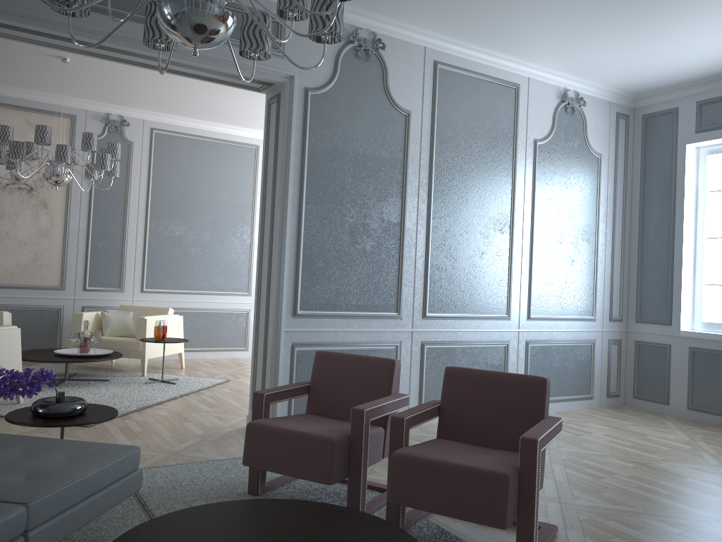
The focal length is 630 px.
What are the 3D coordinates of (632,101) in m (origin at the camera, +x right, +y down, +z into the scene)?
(2.43, -1.42, 5.61)

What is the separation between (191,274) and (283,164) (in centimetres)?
374

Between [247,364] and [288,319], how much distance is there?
10.8 feet

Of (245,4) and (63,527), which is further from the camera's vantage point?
(245,4)

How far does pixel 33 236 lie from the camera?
637cm

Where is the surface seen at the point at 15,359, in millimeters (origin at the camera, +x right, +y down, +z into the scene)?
(-2401, 692, 4349)

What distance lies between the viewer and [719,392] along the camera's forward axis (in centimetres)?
486

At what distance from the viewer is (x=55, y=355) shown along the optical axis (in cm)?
526

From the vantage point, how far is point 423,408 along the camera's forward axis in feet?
8.57

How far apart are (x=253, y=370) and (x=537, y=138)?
2865mm

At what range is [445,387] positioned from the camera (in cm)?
273

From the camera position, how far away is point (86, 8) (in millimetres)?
1957

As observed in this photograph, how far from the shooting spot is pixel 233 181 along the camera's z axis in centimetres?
747

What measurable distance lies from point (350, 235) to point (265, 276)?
2.00 ft

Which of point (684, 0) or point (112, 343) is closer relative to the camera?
point (684, 0)

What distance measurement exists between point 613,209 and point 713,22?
1838 mm

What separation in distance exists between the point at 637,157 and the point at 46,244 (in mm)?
5818

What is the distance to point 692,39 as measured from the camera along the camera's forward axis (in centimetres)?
429

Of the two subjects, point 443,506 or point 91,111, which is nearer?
point 443,506

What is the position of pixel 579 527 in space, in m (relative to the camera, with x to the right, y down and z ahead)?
(0.92, 1.12, 2.61)

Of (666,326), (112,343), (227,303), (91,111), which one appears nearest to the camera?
(666,326)

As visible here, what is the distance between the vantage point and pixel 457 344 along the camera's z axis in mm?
4546

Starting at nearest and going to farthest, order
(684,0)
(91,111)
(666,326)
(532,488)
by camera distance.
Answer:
(532,488) < (684,0) < (666,326) < (91,111)
